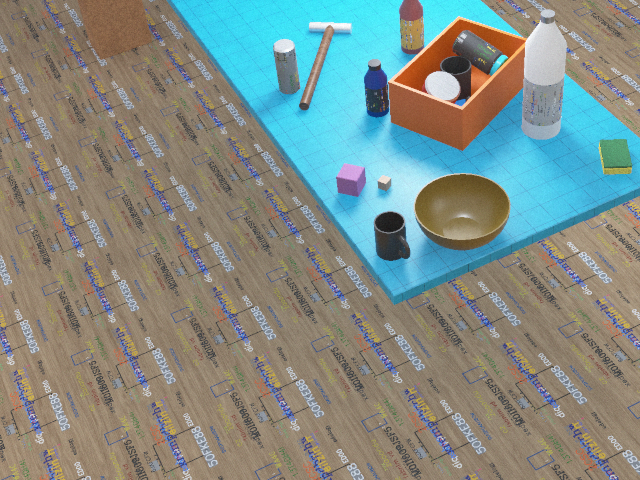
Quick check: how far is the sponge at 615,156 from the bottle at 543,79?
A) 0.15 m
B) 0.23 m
B)
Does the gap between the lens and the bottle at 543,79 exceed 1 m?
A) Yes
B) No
A)
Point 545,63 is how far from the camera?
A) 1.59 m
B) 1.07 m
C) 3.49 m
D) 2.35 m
D)
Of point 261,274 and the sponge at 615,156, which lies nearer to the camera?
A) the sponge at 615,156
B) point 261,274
A)
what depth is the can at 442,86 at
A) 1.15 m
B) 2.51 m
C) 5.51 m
B)
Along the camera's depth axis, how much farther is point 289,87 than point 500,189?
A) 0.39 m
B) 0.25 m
A)
